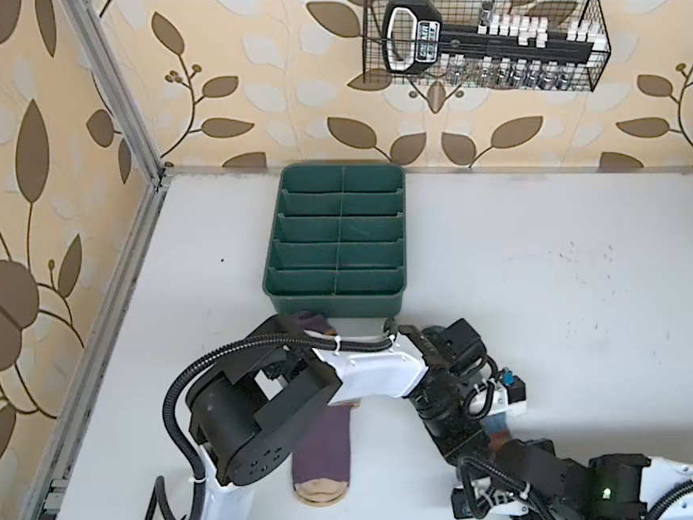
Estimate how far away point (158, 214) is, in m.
1.17
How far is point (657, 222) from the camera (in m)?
1.16
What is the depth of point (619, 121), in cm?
116.5
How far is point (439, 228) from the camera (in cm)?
114.6
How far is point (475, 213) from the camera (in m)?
1.20
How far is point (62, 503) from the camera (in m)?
0.83
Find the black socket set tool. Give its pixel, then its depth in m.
(416, 39), 0.852 m
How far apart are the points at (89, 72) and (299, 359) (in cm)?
79.0
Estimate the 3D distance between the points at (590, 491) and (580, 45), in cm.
58.9
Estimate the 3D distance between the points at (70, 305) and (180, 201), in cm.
30.5
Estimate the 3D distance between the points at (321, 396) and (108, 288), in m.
0.77
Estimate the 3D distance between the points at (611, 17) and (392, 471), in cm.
81.5
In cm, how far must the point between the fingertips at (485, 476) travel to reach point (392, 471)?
13.2
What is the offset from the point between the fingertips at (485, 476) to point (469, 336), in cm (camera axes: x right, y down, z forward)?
-3.1, -21.0, -6.6
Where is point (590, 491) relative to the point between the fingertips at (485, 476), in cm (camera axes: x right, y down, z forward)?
7.8, -7.3, -21.3
